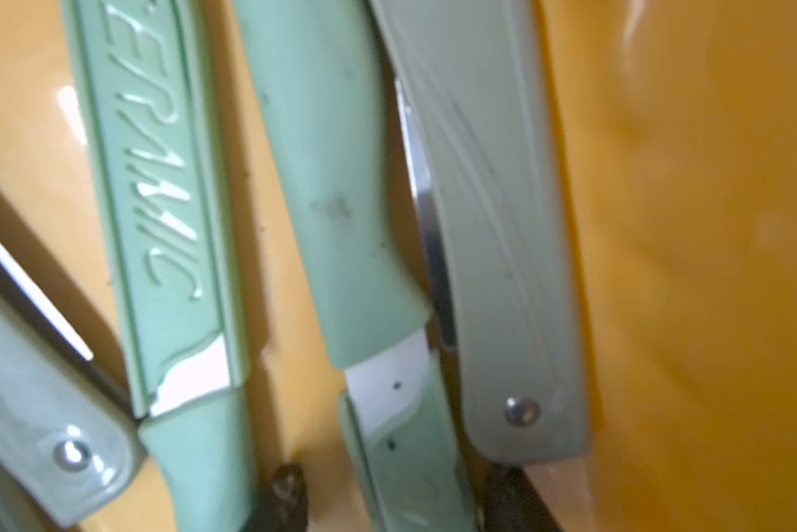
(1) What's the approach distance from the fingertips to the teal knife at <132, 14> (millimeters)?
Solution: About 8 millimeters.
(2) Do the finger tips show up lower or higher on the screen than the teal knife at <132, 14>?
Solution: Lower.
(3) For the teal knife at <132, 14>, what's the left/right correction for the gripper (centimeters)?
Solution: 3.4 centimeters left.
